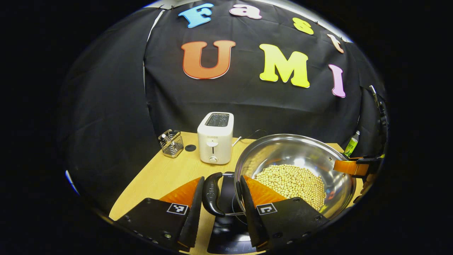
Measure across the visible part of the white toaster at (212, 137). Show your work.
True size ≈ 11.1 cm
Endpoints: (198, 137), (232, 138)
Apparent size = √((232 − 198)² + (138 − 137)²) = 34 px
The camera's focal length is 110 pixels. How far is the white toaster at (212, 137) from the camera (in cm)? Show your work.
Distance = focal length × true size / apparent size = 110 × 11.1 / 34 = 35.9 cm
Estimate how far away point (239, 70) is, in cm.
54.4
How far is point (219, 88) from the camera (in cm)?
58.9
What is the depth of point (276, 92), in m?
0.58
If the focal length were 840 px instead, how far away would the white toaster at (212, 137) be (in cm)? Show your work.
Distance = focal length × true size / apparent size = 840 × 11.1 / 34 = 274.2 cm
